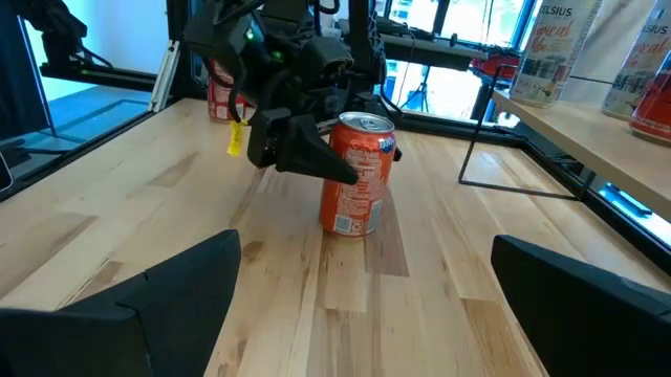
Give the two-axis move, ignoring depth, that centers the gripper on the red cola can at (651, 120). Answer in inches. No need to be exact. The offset is 11 in right and 0 in up.
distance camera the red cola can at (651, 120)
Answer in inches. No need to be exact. I'd say 13 in.
